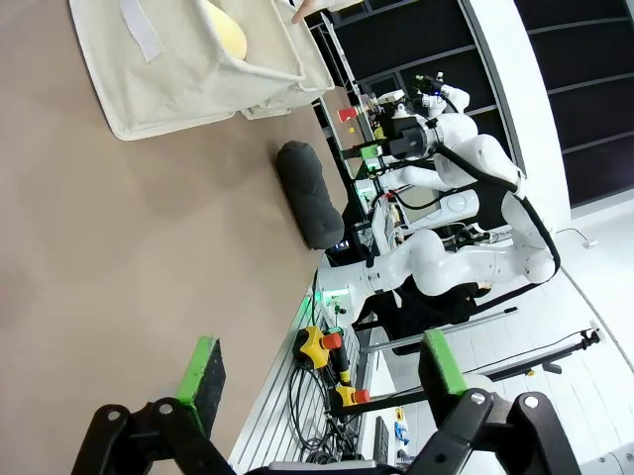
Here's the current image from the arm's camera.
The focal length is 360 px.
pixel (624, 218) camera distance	3.4 m.
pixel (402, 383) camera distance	2.8 m.
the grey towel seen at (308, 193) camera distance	0.6 m.
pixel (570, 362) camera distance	2.2 m.
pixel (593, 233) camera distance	3.5 m.
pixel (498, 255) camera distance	0.9 m.
